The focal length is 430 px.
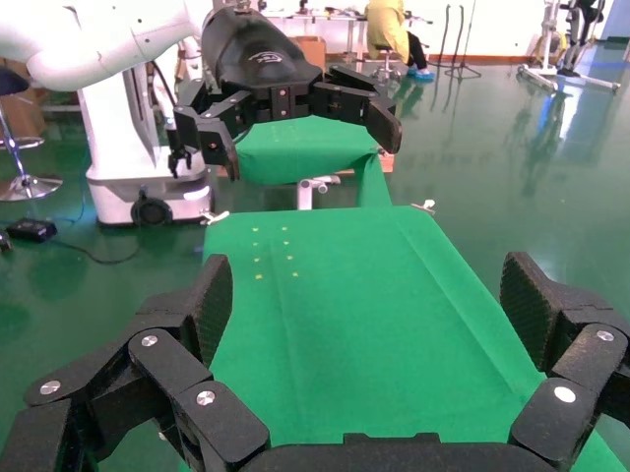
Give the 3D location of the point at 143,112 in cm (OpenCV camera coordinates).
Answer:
(-72.9, -52.7, 187.6)

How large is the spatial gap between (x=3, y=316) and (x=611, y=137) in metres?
3.802

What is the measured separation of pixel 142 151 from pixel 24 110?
1.559 meters

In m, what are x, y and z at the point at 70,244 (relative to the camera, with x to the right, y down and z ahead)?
(-1.052, 0.037, 1.908)

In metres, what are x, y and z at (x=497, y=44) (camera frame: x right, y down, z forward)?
(2.099, -2.199, 4.805)

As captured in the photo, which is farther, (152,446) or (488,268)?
(488,268)

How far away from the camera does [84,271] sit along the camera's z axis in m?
1.743

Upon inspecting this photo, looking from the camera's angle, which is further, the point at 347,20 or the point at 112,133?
the point at 347,20

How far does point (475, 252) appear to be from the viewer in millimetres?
1936

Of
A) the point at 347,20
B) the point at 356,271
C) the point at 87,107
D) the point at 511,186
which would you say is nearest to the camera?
the point at 356,271

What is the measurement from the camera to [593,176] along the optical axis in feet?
8.368

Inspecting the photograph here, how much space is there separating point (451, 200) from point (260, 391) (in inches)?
76.96

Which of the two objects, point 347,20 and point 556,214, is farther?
point 347,20

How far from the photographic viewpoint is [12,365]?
53.22 inches

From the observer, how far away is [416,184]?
8.254 feet

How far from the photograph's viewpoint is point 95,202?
6.405ft

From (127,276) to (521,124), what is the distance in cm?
307.6

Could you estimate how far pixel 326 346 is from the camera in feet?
2.324

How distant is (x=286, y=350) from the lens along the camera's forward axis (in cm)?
70.0

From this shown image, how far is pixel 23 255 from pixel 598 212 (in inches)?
108.85

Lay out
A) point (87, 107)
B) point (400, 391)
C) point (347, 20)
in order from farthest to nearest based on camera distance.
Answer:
point (347, 20), point (87, 107), point (400, 391)

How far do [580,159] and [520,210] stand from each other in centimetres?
95.1

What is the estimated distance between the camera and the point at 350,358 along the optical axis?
69.0 cm
